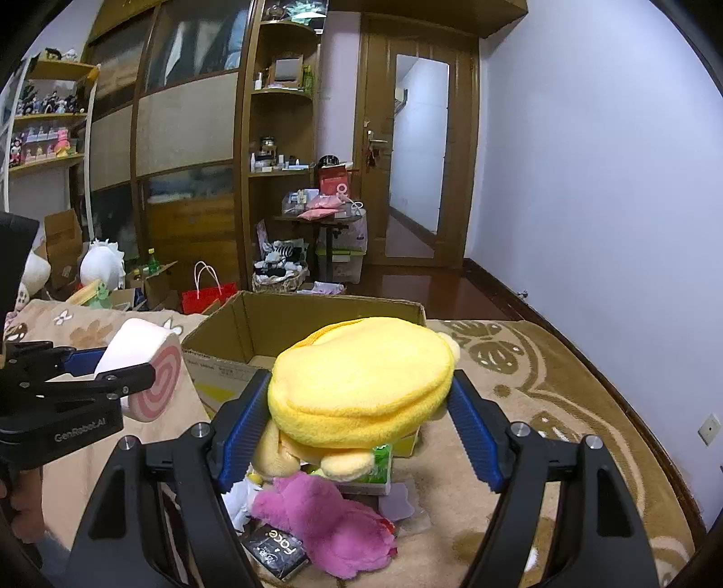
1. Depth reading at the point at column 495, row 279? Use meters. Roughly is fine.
1.8 m.
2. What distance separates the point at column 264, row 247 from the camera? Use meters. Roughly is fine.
1.4 m.
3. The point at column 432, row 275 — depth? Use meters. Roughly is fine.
2.1 m.
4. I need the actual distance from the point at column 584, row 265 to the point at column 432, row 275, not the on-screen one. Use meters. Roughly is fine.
1.2 m.
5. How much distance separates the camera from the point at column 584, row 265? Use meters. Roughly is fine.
1.0 m.
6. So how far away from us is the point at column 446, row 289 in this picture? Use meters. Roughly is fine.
1.9 m.
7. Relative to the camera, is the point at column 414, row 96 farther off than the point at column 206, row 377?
Yes.
